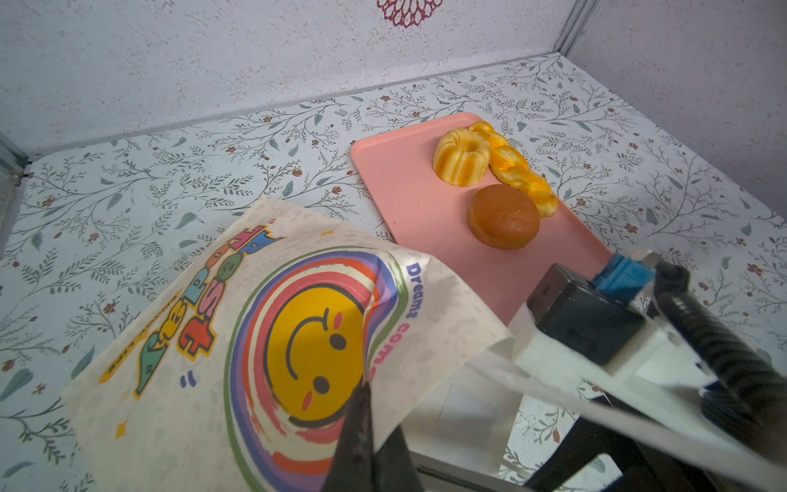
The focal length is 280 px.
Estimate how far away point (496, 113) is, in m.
0.559
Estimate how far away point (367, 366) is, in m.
0.100
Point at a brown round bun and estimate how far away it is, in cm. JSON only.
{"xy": [504, 219], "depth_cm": 36.9}
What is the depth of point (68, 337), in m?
0.311
